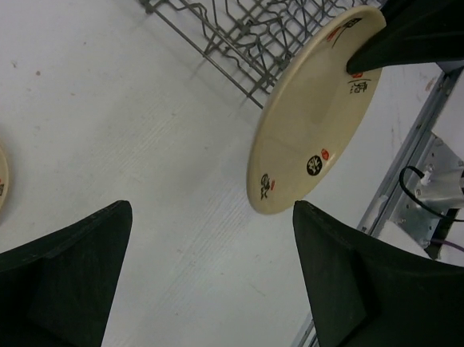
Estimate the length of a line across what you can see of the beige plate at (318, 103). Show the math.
Actual span ≈ 14.4 cm
Edges: (256, 209), (374, 8)
Span in pixels = √((374 − 256)² + (209 − 8)²) = 233 px
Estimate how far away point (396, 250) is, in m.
0.086
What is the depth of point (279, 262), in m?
0.447
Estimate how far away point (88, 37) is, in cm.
40.5
